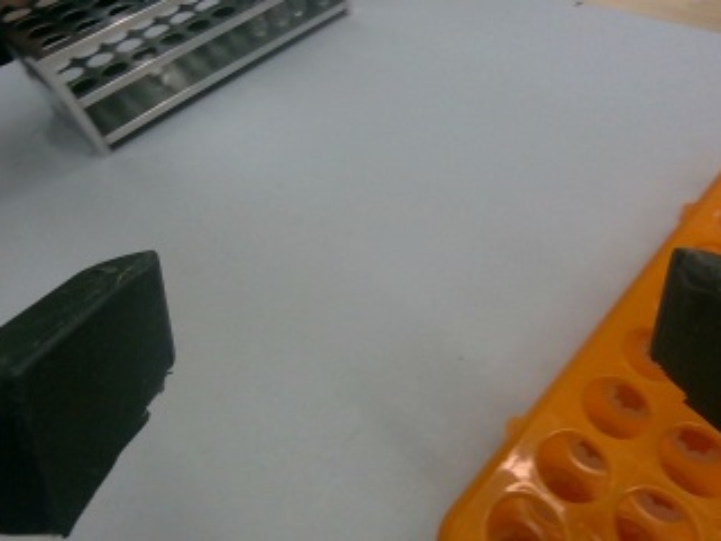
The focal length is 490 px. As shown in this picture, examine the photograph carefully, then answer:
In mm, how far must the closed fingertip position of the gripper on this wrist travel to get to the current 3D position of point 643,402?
80

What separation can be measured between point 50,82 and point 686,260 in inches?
14.22

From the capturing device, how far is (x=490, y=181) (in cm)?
27.3

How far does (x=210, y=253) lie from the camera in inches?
10.78

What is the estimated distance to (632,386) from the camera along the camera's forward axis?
0.459 ft

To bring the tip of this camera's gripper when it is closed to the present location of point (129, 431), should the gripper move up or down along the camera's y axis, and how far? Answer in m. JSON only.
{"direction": "down", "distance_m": 0.018}

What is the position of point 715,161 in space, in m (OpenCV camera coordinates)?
(0.189, -0.058, 0.253)

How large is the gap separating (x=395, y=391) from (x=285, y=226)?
0.12m

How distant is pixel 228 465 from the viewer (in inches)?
7.75

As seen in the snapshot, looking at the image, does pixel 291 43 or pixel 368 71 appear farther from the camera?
pixel 291 43

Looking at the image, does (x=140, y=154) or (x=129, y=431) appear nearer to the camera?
(x=129, y=431)

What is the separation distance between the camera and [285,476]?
0.19 metres

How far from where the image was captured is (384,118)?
32.6 centimetres

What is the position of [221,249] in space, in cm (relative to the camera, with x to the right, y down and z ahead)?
(-7.7, -1.2, 27.5)

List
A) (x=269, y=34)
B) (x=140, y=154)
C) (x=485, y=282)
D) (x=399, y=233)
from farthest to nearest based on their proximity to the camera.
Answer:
(x=269, y=34) > (x=140, y=154) > (x=399, y=233) > (x=485, y=282)

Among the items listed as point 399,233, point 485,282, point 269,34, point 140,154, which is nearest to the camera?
point 485,282

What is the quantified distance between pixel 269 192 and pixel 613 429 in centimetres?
22.6

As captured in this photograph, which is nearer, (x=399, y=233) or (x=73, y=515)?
(x=73, y=515)

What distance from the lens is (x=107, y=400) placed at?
70mm

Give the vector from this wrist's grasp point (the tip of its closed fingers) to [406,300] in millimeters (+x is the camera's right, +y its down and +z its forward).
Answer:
(10, 8, 120)

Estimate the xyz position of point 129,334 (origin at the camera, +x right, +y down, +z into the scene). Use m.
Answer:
(-0.035, 0.010, 0.076)

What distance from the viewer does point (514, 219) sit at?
25.2 centimetres

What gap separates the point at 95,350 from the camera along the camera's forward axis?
6.8 centimetres

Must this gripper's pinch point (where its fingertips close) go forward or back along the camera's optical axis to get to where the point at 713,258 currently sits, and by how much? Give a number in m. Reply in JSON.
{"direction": "back", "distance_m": 0.038}

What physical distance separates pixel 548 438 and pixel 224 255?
19.4cm

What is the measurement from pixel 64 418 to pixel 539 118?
0.30 metres

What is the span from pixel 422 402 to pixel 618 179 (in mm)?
164
